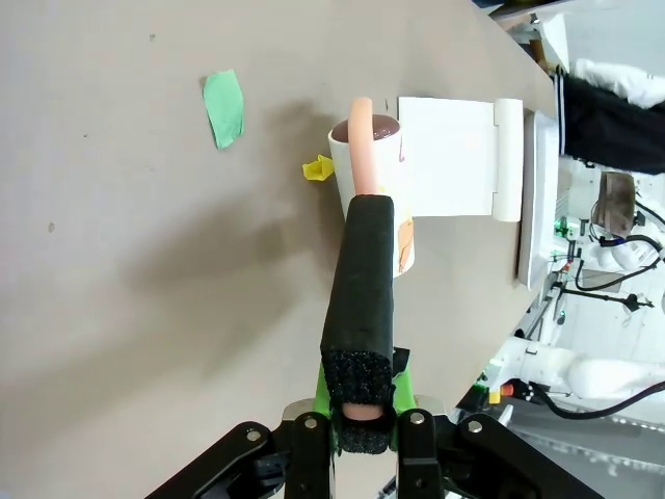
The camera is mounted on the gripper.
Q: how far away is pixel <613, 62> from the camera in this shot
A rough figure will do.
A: roughly 2.53 m
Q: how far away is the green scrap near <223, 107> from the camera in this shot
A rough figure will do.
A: roughly 0.17 m
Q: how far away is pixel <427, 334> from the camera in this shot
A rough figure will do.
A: roughly 0.41 m
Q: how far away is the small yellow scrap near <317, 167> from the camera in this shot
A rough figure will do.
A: roughly 0.23 m
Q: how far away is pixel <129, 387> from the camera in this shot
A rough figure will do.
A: roughly 0.16 m
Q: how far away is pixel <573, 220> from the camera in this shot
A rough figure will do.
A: roughly 2.41 m
